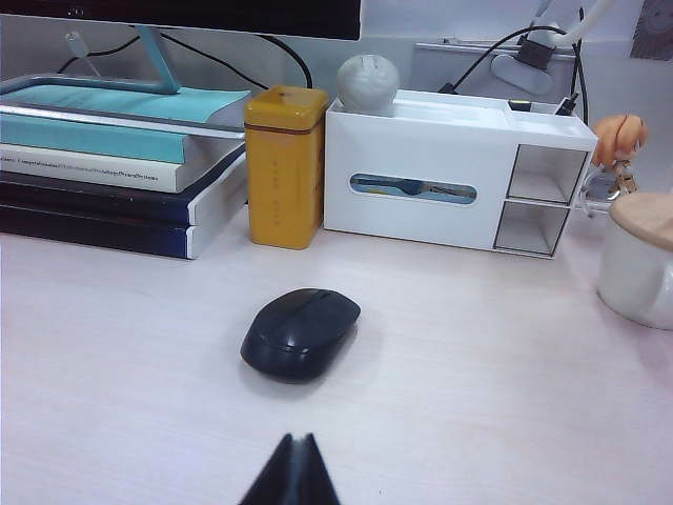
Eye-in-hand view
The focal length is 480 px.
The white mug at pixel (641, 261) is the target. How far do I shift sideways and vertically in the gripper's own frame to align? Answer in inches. Move 8.9in to the right and 4.4in down.
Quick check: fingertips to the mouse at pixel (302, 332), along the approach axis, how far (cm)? About 17.2cm, forward only.
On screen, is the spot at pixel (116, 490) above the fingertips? No.
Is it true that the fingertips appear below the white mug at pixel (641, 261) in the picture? Yes.
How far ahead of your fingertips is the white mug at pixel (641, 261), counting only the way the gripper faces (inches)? I'd say 9.5in.
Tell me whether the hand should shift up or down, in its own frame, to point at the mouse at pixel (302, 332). It's down in the gripper's frame.
